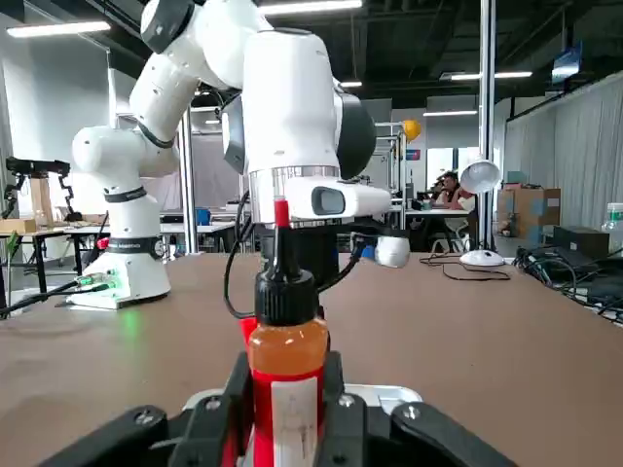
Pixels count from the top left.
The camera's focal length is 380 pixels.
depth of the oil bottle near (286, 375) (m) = 0.121
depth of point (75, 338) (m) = 0.666
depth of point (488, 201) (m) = 1.348
